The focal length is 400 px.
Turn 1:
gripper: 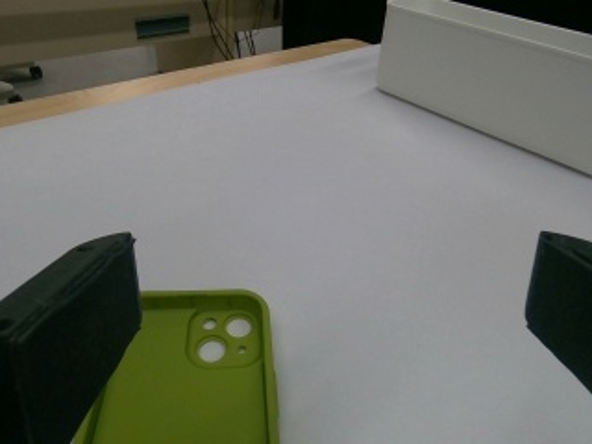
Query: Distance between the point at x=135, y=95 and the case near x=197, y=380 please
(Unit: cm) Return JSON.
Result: {"value_cm": 37.0}
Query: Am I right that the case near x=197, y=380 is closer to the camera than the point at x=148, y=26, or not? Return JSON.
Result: {"value": true}
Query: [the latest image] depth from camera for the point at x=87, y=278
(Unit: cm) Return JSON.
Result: {"value_cm": 7.0}
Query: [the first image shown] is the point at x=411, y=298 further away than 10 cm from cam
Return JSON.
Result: {"value": true}
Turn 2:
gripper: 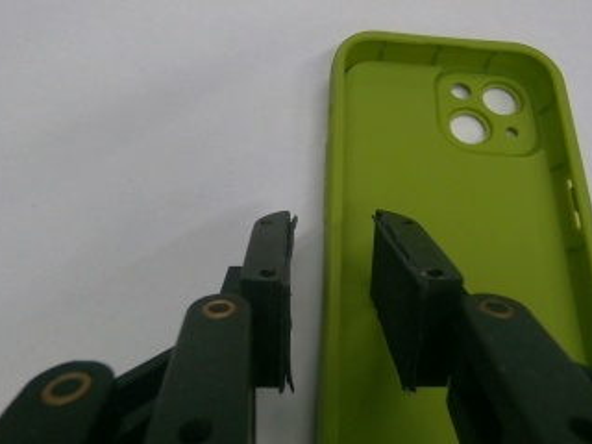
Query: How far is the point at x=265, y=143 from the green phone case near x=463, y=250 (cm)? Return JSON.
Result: {"value_cm": 6.9}
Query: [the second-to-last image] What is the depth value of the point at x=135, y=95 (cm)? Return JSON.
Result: {"value_cm": 44.8}
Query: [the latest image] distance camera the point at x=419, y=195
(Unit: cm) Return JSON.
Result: {"value_cm": 12.5}
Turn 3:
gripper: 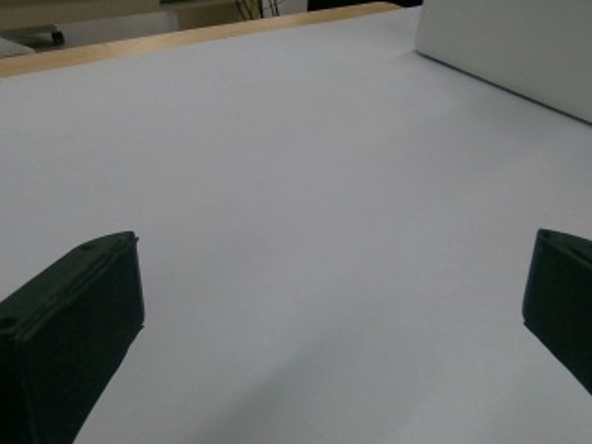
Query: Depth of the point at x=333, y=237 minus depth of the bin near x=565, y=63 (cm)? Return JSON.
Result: {"value_cm": -12.8}
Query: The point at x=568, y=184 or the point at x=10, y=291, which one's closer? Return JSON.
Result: {"value": "point at x=10, y=291"}
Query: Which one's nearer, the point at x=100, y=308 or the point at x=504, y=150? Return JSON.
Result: {"value": "point at x=100, y=308"}
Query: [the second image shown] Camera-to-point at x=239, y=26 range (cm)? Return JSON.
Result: {"value_cm": 14.9}
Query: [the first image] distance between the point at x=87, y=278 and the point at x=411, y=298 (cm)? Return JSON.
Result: {"value_cm": 19.3}
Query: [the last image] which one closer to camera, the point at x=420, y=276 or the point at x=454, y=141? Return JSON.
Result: {"value": "point at x=420, y=276"}
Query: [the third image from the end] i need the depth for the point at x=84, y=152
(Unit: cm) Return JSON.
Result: {"value_cm": 31.5}
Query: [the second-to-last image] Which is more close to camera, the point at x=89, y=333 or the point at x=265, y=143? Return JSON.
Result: {"value": "point at x=89, y=333"}
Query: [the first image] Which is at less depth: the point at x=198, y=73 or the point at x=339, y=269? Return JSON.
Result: {"value": "point at x=339, y=269"}
